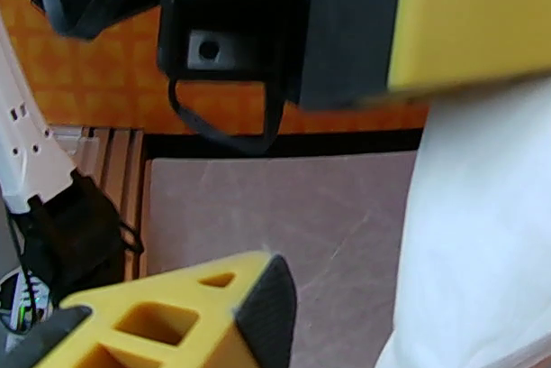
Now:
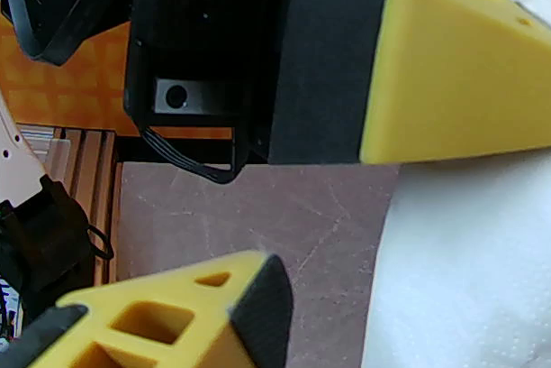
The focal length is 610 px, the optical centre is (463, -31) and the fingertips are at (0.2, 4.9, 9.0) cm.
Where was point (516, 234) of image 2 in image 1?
[544, 153]
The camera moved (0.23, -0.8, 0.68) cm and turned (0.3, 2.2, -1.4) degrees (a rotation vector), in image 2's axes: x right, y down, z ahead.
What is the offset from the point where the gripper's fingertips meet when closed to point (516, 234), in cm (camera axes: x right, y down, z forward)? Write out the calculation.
Match in image 1: (544, 153)
Lens distortion: too large to triangulate
Depth ≈ 9.6 cm
Right of the camera ≈ 0.9 cm
Down from the camera ≈ 4.5 cm
Offset = (right, down, depth) − fingertips = (0.9, 4.5, 9.6) − (0.2, 4.9, 9.0) = (0.7, -0.4, 0.6) cm
Between the fingers? maybe
